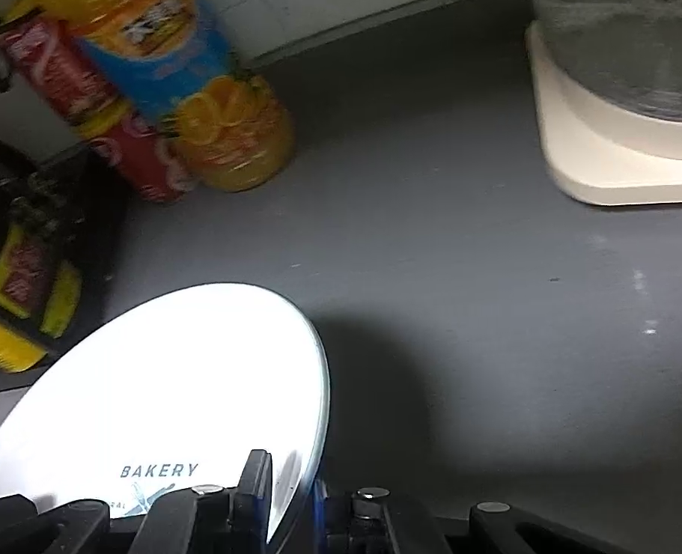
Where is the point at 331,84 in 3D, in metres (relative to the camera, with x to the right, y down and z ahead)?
(-0.006, -0.148, 0.410)

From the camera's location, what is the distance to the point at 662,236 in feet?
0.83

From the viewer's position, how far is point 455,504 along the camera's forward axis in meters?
0.23

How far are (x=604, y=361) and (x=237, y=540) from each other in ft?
0.66

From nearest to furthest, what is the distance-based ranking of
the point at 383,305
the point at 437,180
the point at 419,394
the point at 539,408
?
the point at 539,408 < the point at 419,394 < the point at 383,305 < the point at 437,180

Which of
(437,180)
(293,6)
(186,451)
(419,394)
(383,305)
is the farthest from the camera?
(293,6)

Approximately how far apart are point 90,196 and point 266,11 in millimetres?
198

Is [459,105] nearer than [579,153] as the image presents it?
No

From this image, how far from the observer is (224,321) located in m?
0.19

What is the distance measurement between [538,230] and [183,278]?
23.8cm

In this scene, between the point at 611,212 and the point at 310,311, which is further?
the point at 310,311

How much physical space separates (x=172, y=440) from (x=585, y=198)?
227 millimetres

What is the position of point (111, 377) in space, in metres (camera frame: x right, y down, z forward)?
(-0.092, 0.039, 0.207)

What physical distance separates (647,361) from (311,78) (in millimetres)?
305

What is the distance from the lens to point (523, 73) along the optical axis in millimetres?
350

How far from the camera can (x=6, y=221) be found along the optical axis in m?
0.34

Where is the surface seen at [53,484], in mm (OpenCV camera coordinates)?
(-112, 80, 187)

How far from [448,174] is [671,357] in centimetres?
16.9

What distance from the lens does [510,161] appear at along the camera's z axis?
317 millimetres

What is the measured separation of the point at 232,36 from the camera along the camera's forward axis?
1.278 ft

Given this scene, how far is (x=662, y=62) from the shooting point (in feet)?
0.67

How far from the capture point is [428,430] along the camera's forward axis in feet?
0.83

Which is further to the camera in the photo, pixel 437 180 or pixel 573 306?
pixel 437 180
